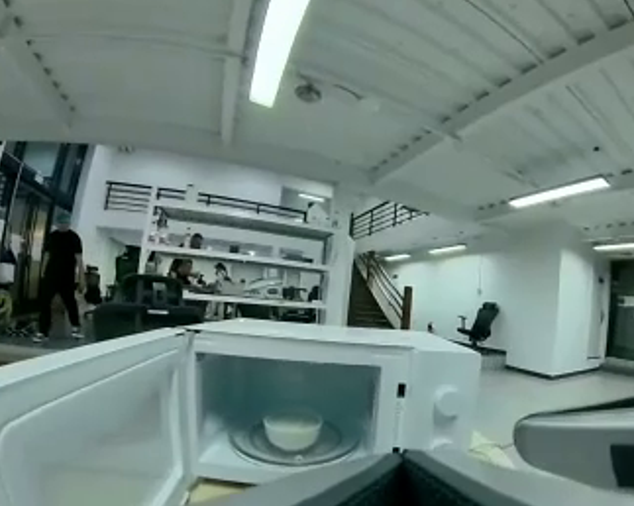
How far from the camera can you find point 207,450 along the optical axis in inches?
17.26

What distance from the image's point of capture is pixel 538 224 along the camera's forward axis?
428.7 centimetres

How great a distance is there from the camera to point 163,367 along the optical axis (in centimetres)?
35.8

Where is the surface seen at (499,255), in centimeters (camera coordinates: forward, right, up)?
(480.2, 331.6, 3.8)

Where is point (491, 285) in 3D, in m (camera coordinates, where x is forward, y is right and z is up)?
(4.833, 3.198, -0.531)

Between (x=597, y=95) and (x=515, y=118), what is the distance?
773 mm

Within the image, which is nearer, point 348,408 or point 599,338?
point 348,408

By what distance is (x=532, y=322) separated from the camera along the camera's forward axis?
4.08 m

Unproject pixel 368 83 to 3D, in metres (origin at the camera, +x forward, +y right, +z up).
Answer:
(2.425, 0.368, 1.463)

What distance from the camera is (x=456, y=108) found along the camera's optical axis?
2.46 meters

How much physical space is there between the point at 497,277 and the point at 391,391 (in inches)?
212.93

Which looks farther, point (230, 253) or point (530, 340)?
point (530, 340)

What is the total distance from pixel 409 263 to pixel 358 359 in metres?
5.57

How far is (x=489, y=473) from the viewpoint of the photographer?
0.06 m

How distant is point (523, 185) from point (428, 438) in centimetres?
416.0

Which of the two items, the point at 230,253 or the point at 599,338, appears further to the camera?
the point at 599,338

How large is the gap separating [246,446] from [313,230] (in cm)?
299.6

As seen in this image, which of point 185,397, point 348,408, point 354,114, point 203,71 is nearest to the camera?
point 185,397

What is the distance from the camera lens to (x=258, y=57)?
1.85 m

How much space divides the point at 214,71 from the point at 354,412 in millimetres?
2844

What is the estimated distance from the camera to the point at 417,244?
5.40 metres

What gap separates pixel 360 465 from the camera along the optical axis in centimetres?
8.5

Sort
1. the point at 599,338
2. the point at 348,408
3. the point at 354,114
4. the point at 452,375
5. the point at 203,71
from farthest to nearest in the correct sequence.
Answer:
1. the point at 599,338
2. the point at 354,114
3. the point at 203,71
4. the point at 348,408
5. the point at 452,375
